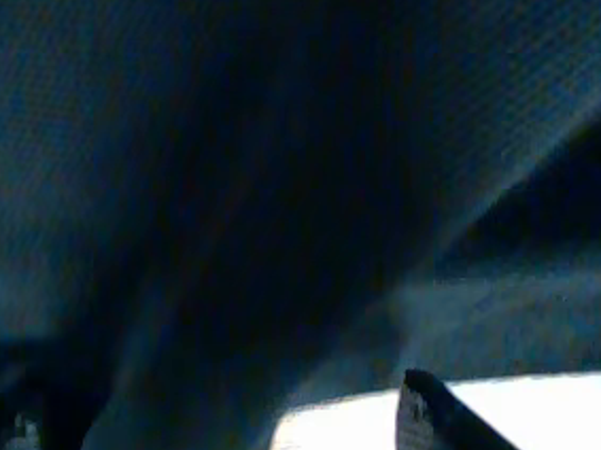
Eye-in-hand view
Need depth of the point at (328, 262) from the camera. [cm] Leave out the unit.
8.9
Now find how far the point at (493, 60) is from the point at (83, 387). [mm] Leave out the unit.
70
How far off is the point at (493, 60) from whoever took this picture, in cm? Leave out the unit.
7.6
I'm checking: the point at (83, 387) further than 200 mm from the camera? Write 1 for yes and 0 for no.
0
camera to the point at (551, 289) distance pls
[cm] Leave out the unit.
9.9
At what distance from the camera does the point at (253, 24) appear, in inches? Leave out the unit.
3.0
